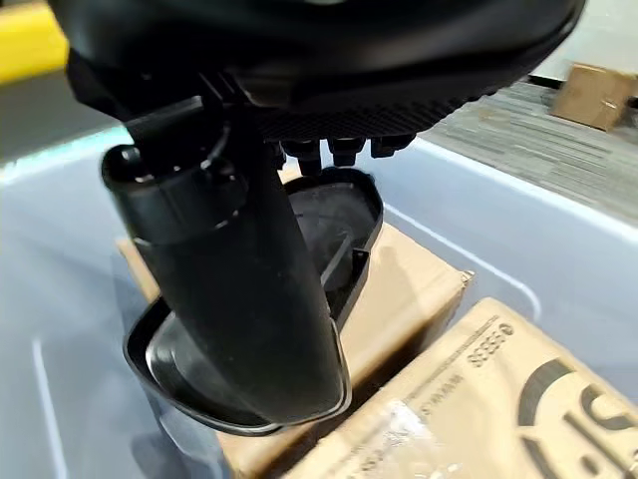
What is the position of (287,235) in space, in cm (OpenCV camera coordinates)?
(-0.7, -0.3, 6.7)

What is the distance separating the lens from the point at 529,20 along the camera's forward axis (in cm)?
4.3

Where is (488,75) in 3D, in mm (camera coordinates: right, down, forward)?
(28, -28, 49)

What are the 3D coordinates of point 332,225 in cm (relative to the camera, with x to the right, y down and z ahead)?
(1.2, -1.9, 24.8)

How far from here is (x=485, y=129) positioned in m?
1.266

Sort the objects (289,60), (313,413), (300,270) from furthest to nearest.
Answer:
(313,413), (300,270), (289,60)

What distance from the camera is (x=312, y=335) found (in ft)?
0.258

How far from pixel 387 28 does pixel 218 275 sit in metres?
0.050

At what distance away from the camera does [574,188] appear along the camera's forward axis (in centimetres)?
98.3

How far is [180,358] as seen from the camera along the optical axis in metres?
0.191

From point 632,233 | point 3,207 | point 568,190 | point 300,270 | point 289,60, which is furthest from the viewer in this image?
point 568,190

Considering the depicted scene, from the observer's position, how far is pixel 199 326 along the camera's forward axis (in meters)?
0.066

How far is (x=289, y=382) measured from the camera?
8.4 cm

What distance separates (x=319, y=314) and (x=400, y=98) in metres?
0.053

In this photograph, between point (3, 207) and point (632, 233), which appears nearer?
point (632, 233)

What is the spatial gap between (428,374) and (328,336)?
123mm

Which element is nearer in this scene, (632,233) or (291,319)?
(291,319)

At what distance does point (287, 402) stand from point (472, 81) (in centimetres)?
9.0

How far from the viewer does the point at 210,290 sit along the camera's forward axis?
6.1cm

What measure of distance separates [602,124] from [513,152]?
40.1cm

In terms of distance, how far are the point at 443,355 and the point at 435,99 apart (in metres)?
0.169

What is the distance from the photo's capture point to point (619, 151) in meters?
1.101

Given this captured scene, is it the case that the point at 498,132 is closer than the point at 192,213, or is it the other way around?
the point at 192,213
